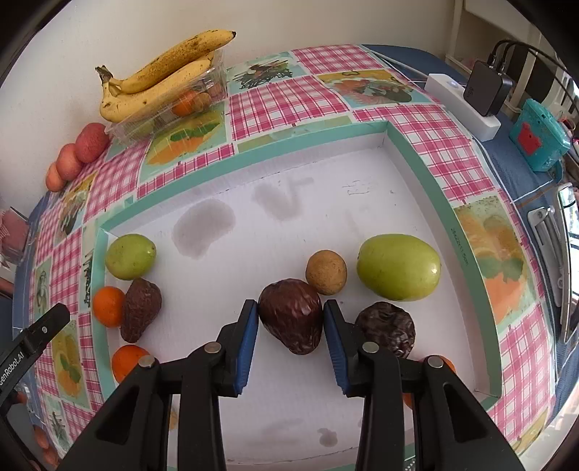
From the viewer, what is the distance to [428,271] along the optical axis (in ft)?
0.327

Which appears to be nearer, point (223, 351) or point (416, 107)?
point (223, 351)

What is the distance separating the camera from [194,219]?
6.83 inches

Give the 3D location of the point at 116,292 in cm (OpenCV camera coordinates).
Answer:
(-14.1, 3.6, 14.0)

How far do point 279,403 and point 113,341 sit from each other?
6.06 inches

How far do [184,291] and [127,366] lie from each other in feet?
0.244

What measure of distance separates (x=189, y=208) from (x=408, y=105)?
9.83 inches

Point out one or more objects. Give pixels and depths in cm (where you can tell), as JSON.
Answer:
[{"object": "white power strip", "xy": [463, 105]}, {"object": "dark avocado", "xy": [291, 316], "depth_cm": 10.8}, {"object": "white tray", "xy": [409, 152], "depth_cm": 13.9}, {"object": "teal box", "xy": [539, 134]}]

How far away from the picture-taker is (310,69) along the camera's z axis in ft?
0.801

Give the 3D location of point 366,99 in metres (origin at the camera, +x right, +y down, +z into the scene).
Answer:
(0.085, -0.162, 0.191)

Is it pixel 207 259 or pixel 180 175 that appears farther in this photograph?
pixel 180 175

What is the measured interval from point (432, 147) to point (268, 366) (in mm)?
232

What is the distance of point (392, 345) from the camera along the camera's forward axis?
0.309 feet

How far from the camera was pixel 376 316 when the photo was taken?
0.104 meters

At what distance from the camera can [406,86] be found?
0.203 m

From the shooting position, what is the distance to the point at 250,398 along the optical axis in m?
0.121

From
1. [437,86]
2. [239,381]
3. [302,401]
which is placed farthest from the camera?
[437,86]

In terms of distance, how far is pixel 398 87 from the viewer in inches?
7.93
